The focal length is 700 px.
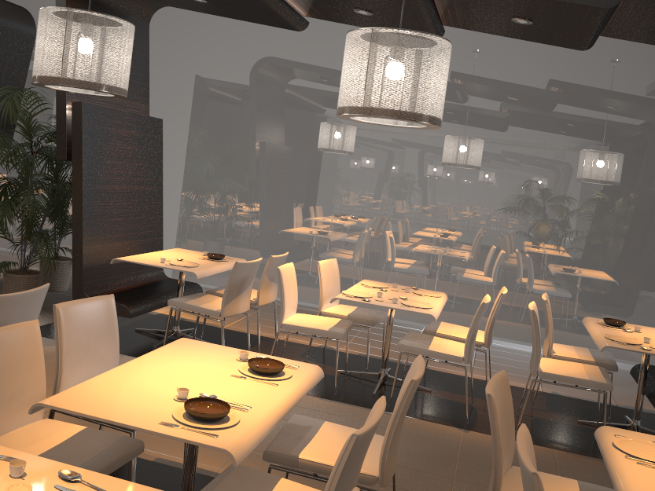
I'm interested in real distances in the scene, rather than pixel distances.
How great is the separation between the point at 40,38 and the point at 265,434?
10.4ft

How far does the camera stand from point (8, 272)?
6.51 meters

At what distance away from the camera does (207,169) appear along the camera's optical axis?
848 cm

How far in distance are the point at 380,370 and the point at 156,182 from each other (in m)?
2.86

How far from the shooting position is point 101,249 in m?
5.87

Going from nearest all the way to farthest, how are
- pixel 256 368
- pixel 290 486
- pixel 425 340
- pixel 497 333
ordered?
pixel 290 486
pixel 256 368
pixel 425 340
pixel 497 333

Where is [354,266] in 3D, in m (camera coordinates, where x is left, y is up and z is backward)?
(-0.31, -0.24, -8.12)

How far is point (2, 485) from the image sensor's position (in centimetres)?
185

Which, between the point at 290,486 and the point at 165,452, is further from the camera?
the point at 165,452

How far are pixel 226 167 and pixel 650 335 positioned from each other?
5007 mm

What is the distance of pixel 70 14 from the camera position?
426 cm

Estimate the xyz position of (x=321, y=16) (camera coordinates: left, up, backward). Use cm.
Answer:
(6, 210, -626)

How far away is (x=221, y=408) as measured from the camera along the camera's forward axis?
2586mm

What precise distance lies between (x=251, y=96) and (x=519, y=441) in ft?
21.7

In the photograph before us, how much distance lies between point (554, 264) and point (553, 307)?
18.3 inches

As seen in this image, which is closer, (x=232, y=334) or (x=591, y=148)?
(x=232, y=334)

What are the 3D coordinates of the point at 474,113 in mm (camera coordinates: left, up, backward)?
(-1622, 1460, -7664)

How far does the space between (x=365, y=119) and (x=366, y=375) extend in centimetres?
235

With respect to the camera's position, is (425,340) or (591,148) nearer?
(425,340)

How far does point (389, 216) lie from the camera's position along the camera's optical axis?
7.98m

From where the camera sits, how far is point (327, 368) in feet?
19.6

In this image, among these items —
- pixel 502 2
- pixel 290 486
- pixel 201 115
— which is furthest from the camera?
pixel 201 115

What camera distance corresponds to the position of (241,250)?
8.44 metres
